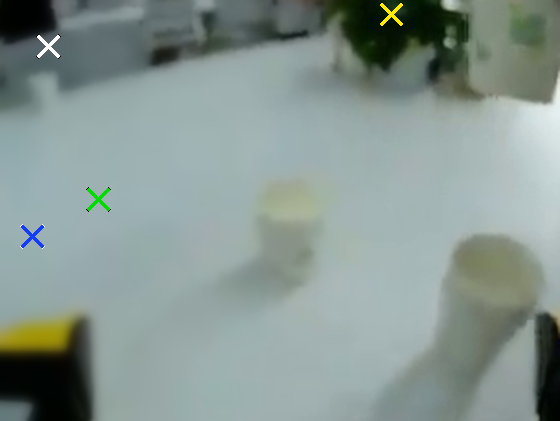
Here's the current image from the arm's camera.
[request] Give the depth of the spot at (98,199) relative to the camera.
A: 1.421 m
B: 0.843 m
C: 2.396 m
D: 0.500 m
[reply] D: 0.500 m
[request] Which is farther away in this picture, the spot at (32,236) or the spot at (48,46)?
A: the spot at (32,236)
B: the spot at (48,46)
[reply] B: the spot at (48,46)
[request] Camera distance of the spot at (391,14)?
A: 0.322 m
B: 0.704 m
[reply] B: 0.704 m
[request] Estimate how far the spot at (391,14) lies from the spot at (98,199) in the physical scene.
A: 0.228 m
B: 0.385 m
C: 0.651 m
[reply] C: 0.651 m
